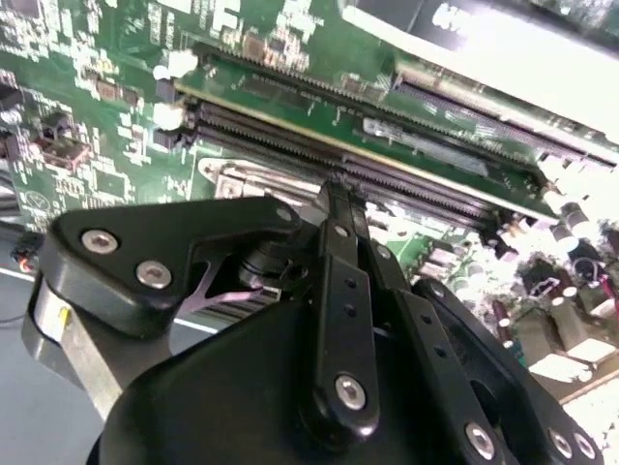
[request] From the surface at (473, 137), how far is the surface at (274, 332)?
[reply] 11.4 centimeters.
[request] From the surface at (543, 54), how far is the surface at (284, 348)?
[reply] 6.9 centimeters.
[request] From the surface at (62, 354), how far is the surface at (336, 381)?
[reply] 5.7 centimeters.
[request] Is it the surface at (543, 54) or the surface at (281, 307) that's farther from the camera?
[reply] The surface at (281, 307).
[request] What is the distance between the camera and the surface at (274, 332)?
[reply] 7.7 centimeters.
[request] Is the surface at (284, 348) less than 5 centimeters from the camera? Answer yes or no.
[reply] No.
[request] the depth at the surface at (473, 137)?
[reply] 14.7 centimeters.
